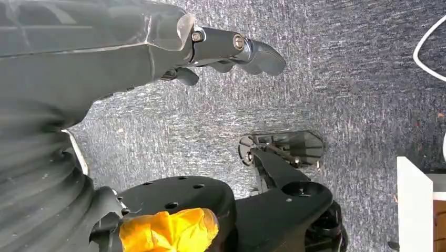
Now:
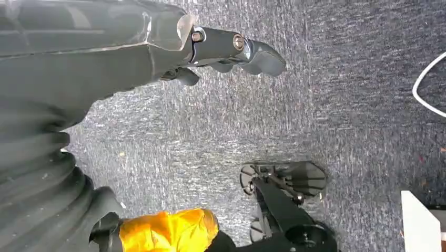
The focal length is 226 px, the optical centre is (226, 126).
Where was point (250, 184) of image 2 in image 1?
[249, 154]
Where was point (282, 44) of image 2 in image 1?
[281, 11]
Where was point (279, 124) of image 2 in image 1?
[277, 94]
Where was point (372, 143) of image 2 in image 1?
[370, 110]
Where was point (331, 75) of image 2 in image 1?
[330, 42]
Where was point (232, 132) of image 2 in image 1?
[230, 104]
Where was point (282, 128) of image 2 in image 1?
[280, 98]
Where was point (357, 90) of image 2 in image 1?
[356, 57]
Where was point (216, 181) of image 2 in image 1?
[215, 154]
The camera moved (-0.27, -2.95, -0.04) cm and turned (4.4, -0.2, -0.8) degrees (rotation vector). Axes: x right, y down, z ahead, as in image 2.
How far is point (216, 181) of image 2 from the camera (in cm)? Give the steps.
Match in image 1: (215, 154)
Lens distortion: small
With the camera's turn undone = (215, 154) rotated by (-4.4, 0.2, 0.8) degrees = (215, 172)
Shift in y = 172 - 181 = -9 px, too small to triangulate
Depth ≈ 68.1 cm
